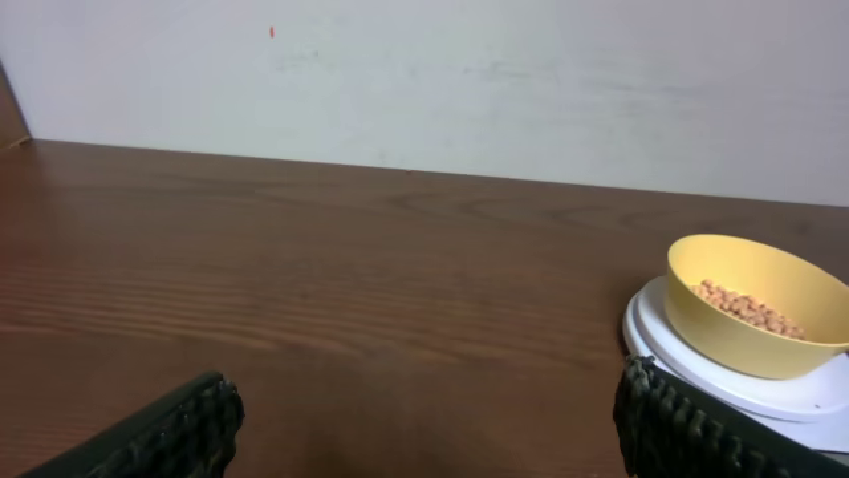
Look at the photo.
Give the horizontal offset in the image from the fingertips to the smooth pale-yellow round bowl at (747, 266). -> 9.9 in to the right
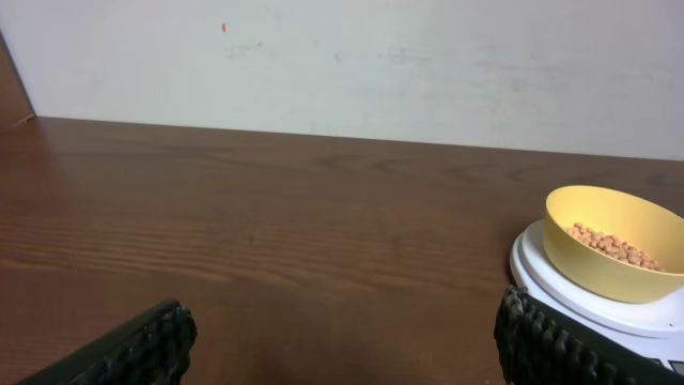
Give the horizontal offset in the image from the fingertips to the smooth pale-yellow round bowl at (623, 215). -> 10.5 in to the right
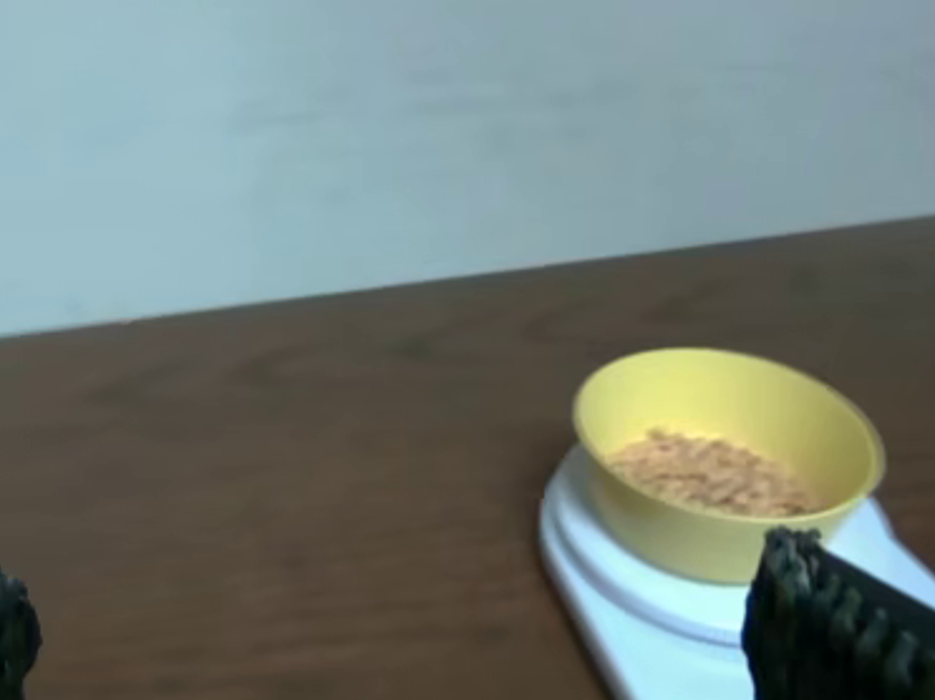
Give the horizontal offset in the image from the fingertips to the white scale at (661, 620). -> 4.2 in to the right
